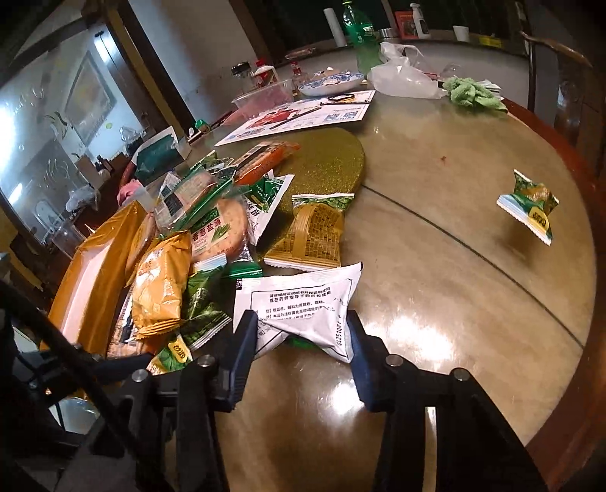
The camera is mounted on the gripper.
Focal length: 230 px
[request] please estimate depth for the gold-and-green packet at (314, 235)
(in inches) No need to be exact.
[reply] Looks like 6 in.
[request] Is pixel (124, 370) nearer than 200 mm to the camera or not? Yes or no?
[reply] Yes.
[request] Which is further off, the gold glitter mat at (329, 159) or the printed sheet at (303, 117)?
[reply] The printed sheet sits farther back.
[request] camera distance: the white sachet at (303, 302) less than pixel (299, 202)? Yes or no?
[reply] Yes.
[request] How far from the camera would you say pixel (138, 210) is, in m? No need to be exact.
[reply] About 0.30 m.
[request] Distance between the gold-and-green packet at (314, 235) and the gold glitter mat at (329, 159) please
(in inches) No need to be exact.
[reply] Roughly 6 in.
